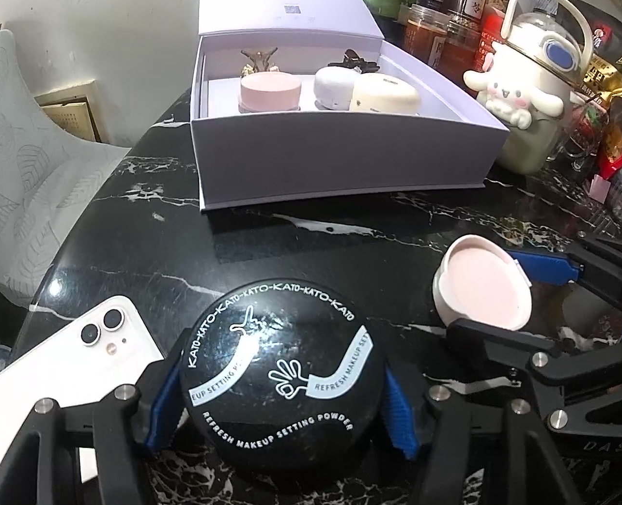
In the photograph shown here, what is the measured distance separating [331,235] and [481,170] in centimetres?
14.3

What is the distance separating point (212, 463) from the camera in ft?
0.298

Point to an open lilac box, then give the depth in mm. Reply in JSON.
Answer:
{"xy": [341, 160], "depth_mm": 165}

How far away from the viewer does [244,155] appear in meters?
0.146

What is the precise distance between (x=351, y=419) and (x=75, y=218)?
663 mm

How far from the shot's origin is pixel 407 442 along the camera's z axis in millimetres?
68

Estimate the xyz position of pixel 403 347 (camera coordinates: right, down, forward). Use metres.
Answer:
(0.045, 0.045, 0.132)

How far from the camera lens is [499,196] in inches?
8.68

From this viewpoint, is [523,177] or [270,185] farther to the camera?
[523,177]

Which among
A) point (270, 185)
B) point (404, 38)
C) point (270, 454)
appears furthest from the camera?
point (404, 38)

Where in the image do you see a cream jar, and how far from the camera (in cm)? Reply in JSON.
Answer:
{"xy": [384, 95], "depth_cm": 19.0}

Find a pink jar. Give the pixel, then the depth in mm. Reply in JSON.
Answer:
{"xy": [269, 92], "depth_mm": 201}

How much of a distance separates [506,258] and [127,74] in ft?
2.645

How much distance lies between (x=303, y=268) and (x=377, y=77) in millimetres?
167

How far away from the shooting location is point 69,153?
21.57 inches

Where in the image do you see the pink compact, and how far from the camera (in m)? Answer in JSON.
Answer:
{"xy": [481, 289], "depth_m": 0.131}

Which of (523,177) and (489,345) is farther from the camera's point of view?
(523,177)

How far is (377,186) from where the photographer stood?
0.623 ft

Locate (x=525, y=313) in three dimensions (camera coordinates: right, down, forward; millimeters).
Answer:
(110, 31, 120)

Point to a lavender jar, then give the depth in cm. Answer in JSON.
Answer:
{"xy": [334, 85], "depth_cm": 22.8}

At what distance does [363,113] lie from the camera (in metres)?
0.143

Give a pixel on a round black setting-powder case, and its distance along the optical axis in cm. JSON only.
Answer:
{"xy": [278, 373], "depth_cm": 8.6}

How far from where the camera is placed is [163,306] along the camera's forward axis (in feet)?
0.422
